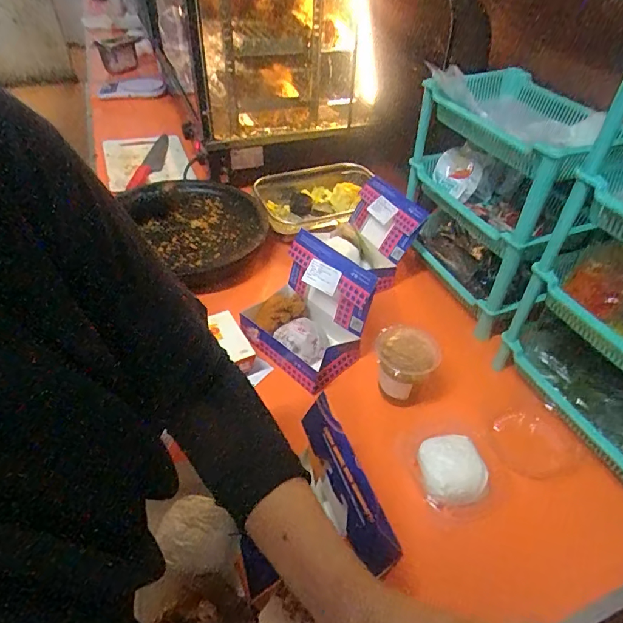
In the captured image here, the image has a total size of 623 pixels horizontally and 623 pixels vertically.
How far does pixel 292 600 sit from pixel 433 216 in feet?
2.251

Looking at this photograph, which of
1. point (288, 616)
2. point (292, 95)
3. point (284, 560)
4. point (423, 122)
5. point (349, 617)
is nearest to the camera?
point (349, 617)

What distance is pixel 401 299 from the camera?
2.750ft

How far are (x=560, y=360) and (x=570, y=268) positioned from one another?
0.458 ft

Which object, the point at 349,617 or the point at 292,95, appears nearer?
the point at 349,617

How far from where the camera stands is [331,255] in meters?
0.685

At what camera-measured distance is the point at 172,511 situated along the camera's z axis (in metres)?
0.486

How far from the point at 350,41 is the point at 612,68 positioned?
1.766ft

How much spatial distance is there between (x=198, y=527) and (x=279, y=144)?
87.5 centimetres

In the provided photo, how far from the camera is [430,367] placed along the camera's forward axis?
1.924ft

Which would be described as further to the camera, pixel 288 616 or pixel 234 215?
pixel 234 215

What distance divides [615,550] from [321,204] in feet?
2.790

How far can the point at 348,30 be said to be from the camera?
0.998 m

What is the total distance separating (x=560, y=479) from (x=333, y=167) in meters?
0.814

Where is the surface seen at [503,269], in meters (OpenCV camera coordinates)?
(0.309, -0.068, 0.704)

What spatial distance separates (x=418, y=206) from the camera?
2.695 feet

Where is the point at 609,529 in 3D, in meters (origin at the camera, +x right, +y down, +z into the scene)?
(0.364, 0.266, 0.535)

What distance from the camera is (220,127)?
3.456 feet

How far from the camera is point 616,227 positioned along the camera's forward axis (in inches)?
19.10

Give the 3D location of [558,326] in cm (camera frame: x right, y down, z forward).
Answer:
(37.7, 2.3, 66.7)

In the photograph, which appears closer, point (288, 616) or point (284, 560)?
point (284, 560)

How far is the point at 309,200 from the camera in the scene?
106.7cm

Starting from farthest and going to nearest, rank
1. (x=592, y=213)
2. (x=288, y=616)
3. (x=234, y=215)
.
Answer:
(x=234, y=215)
(x=592, y=213)
(x=288, y=616)
